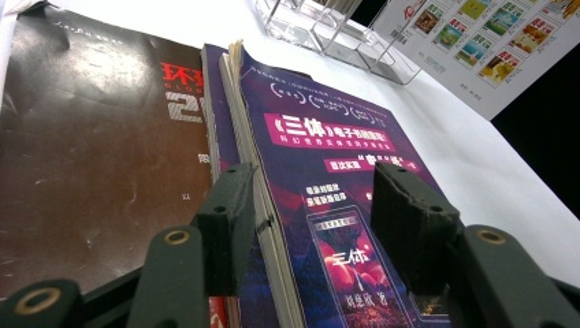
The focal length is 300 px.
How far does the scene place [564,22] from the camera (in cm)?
30.2

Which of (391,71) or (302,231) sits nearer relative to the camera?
(302,231)

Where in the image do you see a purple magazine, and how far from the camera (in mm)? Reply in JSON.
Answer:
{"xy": [328, 156], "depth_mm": 189}

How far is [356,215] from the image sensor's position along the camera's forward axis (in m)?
0.17

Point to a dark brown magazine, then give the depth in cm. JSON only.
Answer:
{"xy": [88, 137], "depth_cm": 13.0}

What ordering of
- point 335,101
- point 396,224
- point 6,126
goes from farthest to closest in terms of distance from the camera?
point 335,101, point 6,126, point 396,224

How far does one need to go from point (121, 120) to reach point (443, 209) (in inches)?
5.67

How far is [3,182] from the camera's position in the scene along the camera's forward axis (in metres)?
0.10

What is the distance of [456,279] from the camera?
67mm

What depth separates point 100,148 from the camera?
0.13 metres

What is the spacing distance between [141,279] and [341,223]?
0.12 meters

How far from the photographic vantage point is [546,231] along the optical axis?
36.0 centimetres

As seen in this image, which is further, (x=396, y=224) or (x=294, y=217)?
(x=294, y=217)

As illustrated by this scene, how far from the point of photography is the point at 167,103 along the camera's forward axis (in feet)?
0.55

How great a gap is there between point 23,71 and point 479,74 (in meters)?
0.41

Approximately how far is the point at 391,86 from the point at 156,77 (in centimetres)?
32.2

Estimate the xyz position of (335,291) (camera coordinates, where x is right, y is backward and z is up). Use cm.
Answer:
(2.0, -12.6, -5.4)

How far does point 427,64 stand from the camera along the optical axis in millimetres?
385

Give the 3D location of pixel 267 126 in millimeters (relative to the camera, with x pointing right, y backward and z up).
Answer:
(-13, -173, 22)
